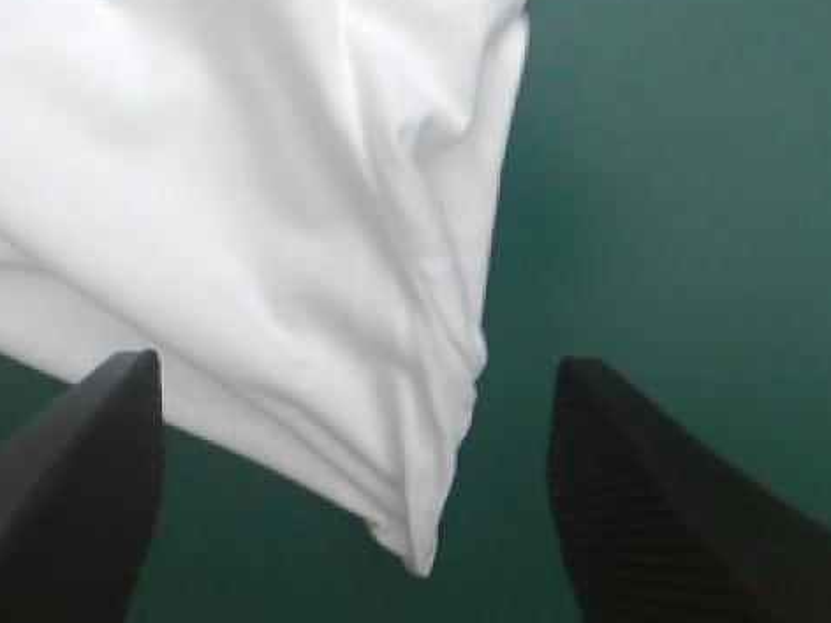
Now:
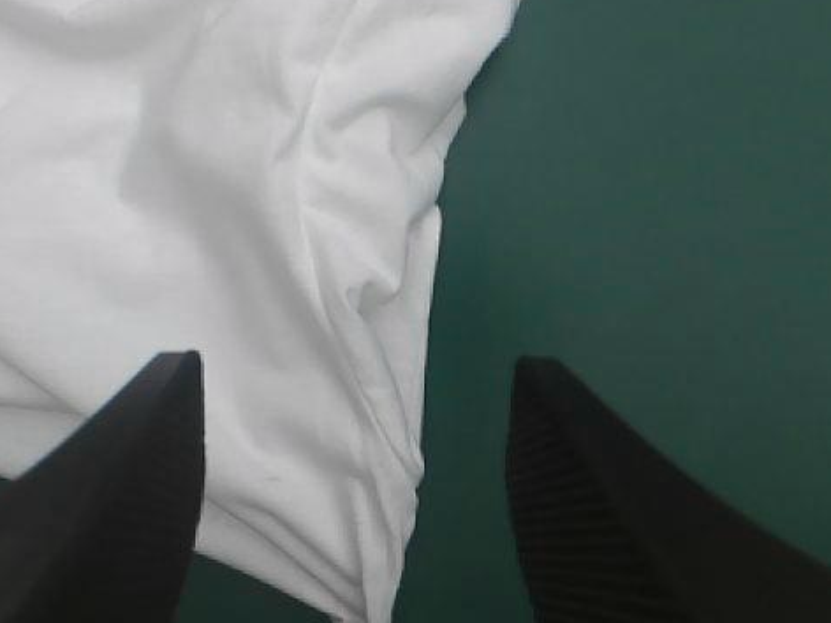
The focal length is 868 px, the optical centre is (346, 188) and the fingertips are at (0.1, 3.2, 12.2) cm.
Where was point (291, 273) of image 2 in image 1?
[325, 106]
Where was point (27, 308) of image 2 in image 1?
out of view
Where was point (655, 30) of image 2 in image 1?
out of view
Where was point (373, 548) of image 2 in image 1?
[419, 449]
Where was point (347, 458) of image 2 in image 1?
[391, 343]
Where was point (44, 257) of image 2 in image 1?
[12, 84]
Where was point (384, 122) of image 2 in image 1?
out of view
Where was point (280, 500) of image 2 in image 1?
[308, 389]
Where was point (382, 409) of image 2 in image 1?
[438, 286]
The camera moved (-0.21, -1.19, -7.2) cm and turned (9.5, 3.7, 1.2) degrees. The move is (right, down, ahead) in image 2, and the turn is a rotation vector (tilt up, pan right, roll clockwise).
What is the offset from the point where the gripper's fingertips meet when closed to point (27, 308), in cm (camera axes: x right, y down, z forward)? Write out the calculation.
Match in image 1: out of view, so can't triangulate
Depth by eye ~ 31.1 cm
Right of the camera = (x - centre x) * depth / focal length = (27 - 346) * 31.1 / 868 = -11.4 cm
Down from the camera = (y - centre y) * depth / focal length = (308 - 188) * 31.1 / 868 = 4.3 cm
From the fingertips = (right, down, depth) - fingertips = (-11.4, 4.3, 31.1) - (0.1, 3.2, 12.2) = (-11.5, 1.1, 18.9) cm
Between the fingers? no
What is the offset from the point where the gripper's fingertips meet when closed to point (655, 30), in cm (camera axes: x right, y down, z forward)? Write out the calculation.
Match in image 1: out of view, so can't triangulate
Depth by eye ~ 31.5 cm
Right of the camera = (x - centre x) * depth / focal length = (655 - 346) * 31.5 / 868 = 11.2 cm
Down from the camera = (y - centre y) * depth / focal length = (30 - 188) * 31.5 / 868 = -5.7 cm
From the fingertips = (right, down, depth) - fingertips = (11.2, -5.7, 31.5) - (0.1, 3.2, 12.2) = (11.1, -8.9, 19.3) cm
Between the fingers? no
